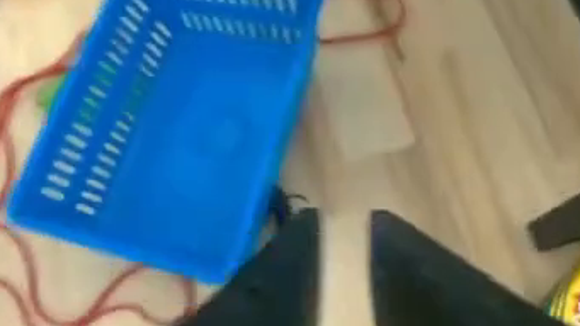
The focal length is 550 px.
**Question:** Of pixel (65, 111) and pixel (63, 65), which sits deeper in the scene?
**Answer:** pixel (63, 65)

**Question:** In the actual world, pixel (407, 128) is how far from pixel (65, 111) in millimetres?
**Answer:** 179mm

**Question:** need distance pixel (130, 221) to pixel (403, 34)
Give it in millimetres.
**Answer:** 191mm

**Question:** From where this photo was taken, how far away is pixel (517, 255) in millimetres?
**Answer:** 283mm

**Question:** please estimate depth for pixel (407, 128)
Give it in millimetres.
**Answer:** 308mm

**Question:** How far is pixel (130, 221) from where the picture was taken in millimetres?
**Answer:** 300mm

**Question:** Give the depth of pixel (403, 34) relative to the camera. Give it in millimetres.
**Answer:** 327mm

**Question:** What's the distance from my viewpoint to pixel (152, 213) in millimetres?
**Answer:** 301mm

